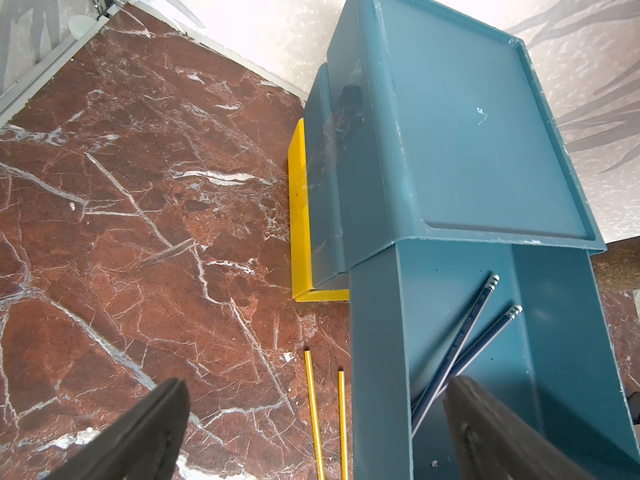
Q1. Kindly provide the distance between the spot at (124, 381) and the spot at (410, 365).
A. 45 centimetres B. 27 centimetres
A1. B

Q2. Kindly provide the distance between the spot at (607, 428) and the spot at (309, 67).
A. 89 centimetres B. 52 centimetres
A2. B

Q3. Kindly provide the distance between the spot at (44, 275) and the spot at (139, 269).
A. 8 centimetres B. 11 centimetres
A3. A

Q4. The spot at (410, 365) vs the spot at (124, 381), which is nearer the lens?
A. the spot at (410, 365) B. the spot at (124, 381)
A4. A

